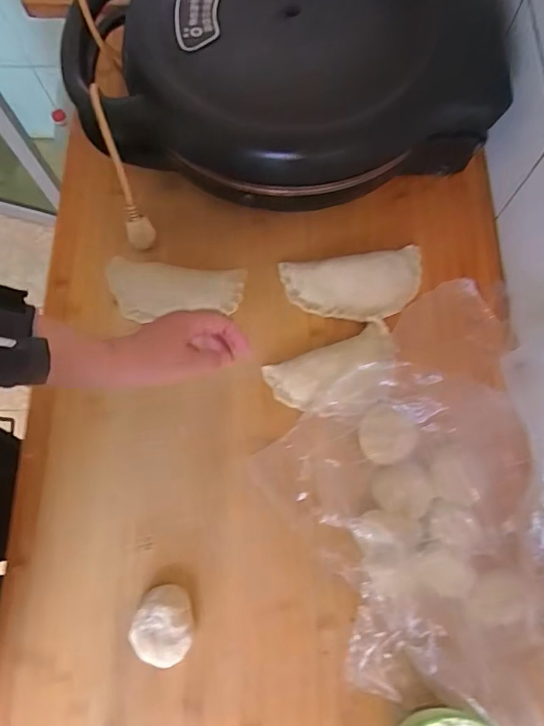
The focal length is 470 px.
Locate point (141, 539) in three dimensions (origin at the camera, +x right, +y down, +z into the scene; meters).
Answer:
(-0.137, 0.185, 0.497)

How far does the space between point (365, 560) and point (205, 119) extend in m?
0.49

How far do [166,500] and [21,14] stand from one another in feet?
3.84

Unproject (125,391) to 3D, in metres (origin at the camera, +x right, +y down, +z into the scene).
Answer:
(-0.163, 0.032, 0.531)

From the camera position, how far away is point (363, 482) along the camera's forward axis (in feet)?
1.61

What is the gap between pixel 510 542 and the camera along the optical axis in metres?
0.49

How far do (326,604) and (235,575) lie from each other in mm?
95

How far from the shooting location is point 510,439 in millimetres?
516

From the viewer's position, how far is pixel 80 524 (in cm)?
50.1

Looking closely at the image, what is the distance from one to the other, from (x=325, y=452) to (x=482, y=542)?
17.5 centimetres

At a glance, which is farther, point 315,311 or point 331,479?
point 315,311

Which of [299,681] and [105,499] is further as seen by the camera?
[105,499]

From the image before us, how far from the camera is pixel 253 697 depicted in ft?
1.49

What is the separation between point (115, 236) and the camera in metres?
0.59

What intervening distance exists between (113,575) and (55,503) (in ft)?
0.32

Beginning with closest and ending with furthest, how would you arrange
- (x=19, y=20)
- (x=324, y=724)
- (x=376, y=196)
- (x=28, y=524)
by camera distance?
(x=324, y=724), (x=28, y=524), (x=376, y=196), (x=19, y=20)

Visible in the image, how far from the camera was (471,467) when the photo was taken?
1.626ft

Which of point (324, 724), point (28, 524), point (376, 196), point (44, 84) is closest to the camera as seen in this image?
point (324, 724)

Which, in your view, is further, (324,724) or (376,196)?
(376,196)

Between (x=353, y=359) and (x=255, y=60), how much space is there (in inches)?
13.63

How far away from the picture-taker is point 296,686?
1.494ft

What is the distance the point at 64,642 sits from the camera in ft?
1.53

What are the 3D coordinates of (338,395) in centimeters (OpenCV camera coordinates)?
(7.2, 3.5, 51.3)
